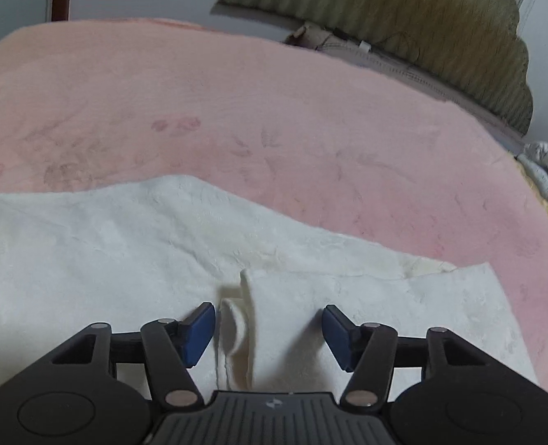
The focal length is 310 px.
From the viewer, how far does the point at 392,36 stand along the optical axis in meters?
1.191

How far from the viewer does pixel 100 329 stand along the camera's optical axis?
89 millimetres

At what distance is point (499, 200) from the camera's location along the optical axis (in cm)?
40.3

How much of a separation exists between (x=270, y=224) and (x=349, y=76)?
1.535 feet

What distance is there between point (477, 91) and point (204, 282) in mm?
1930

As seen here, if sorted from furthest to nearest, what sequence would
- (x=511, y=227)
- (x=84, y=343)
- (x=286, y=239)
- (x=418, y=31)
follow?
(x=418, y=31)
(x=511, y=227)
(x=286, y=239)
(x=84, y=343)

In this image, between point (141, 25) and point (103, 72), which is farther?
point (141, 25)

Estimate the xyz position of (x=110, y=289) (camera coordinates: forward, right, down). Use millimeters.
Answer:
(137, -82, 33)

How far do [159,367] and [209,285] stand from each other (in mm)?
86

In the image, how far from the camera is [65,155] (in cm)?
20.0

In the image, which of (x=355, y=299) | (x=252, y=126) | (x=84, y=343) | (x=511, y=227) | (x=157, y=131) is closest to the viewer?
(x=84, y=343)

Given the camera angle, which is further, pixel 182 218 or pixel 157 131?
pixel 157 131

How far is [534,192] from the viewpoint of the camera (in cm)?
55.3

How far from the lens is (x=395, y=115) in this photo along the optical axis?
46.5 centimetres

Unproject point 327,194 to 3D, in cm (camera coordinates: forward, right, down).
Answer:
(25.9, 4.5, -2.4)

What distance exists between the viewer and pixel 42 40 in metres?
0.352

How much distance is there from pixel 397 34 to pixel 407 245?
1.392 metres

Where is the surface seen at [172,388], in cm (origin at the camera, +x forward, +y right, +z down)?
(6.4, -2.4, 3.9)

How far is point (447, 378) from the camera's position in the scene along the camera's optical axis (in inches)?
2.36

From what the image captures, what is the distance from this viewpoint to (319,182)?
0.874 ft

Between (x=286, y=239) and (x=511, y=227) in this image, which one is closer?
(x=286, y=239)

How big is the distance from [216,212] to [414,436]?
157 millimetres

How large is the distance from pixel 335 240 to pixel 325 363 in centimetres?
8.8
